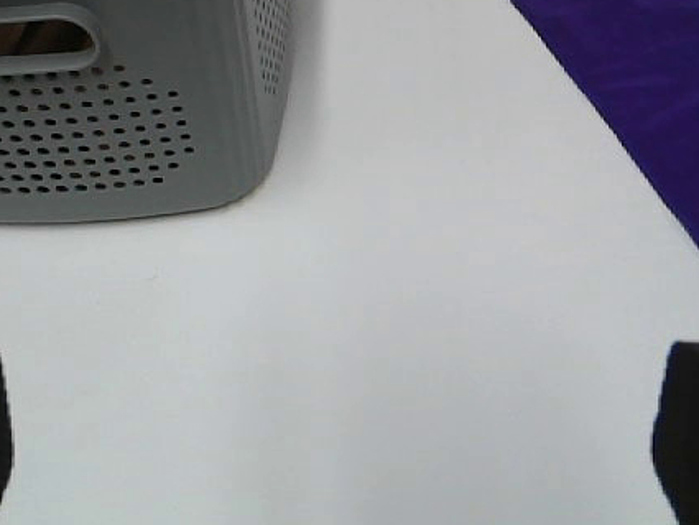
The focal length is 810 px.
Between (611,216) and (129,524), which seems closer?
(129,524)

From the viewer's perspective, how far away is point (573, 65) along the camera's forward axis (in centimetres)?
52.9

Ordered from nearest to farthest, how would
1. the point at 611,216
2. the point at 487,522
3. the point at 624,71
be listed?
the point at 487,522, the point at 611,216, the point at 624,71

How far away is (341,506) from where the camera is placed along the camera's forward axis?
36.8cm

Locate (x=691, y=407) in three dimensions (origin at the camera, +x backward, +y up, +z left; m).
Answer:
(-0.115, -0.019, -0.047)

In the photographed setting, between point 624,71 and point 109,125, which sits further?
point 624,71

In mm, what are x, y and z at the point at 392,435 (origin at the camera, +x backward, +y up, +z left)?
(-386, -79, -20)

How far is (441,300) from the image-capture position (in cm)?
42.7

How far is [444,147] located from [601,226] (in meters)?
0.10

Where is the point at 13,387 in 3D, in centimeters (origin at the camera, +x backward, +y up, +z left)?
(-40.9, -6.1, 16.6)

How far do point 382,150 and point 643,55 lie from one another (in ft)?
0.63

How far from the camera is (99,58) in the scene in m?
0.36

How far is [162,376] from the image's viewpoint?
1.342ft

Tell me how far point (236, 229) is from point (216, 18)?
13.7 centimetres

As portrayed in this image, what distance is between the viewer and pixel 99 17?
0.34 m

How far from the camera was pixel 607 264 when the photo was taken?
0.44m

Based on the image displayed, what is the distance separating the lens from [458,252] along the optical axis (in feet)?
1.46

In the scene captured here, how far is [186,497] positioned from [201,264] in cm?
12.8

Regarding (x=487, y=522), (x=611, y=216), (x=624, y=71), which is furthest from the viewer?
(x=624, y=71)

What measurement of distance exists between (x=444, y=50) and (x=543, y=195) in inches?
5.48

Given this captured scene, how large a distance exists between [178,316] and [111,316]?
0.04 meters

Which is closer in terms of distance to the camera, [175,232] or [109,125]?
[109,125]

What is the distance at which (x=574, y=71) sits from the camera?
0.53 meters
